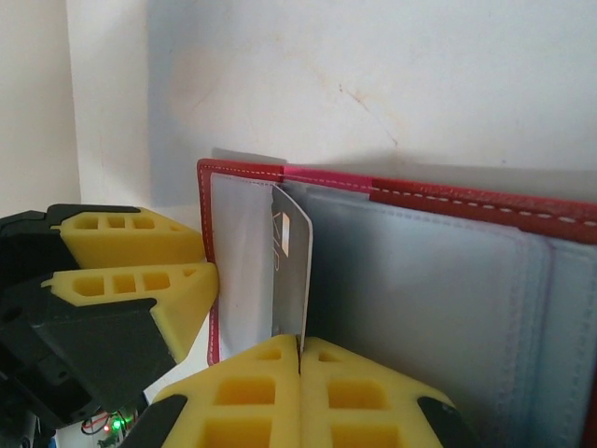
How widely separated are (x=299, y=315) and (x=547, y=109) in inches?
2.63

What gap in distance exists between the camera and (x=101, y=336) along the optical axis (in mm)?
126

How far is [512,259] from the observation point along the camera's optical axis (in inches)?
2.67

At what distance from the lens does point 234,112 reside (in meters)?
0.148

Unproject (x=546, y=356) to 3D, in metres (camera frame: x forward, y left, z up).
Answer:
(0.065, -0.044, -0.024)

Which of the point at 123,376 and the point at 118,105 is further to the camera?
the point at 118,105

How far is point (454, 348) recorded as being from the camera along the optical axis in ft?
0.259

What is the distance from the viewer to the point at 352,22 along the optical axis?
94mm

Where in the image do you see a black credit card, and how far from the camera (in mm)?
[291,271], 100 mm

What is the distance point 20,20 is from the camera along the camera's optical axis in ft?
1.647

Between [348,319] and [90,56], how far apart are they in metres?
0.435

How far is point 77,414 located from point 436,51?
0.179 metres

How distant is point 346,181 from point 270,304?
0.181 feet

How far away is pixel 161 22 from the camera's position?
206 mm

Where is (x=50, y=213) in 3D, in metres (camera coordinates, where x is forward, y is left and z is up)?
(0.166, 0.112, 0.005)

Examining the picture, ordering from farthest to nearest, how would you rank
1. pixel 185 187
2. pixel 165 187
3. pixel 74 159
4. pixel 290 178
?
1. pixel 74 159
2. pixel 165 187
3. pixel 185 187
4. pixel 290 178

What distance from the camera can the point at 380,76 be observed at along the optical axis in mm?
89

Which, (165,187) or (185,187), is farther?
(165,187)
